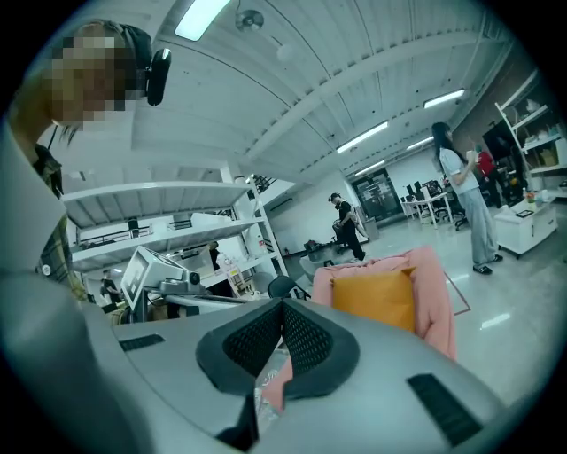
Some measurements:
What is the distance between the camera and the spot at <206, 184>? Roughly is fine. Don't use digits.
One hundred twelve centimetres.
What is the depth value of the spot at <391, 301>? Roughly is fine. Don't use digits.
Thirty-eight centimetres.
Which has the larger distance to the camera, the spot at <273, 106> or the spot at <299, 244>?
The spot at <299, 244>.
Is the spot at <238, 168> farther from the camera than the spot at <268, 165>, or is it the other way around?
The spot at <268, 165>.
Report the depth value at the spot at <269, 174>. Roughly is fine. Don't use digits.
Two hundred ninety-five centimetres.
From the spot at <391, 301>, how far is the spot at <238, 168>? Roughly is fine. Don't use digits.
Two hundred forty centimetres.
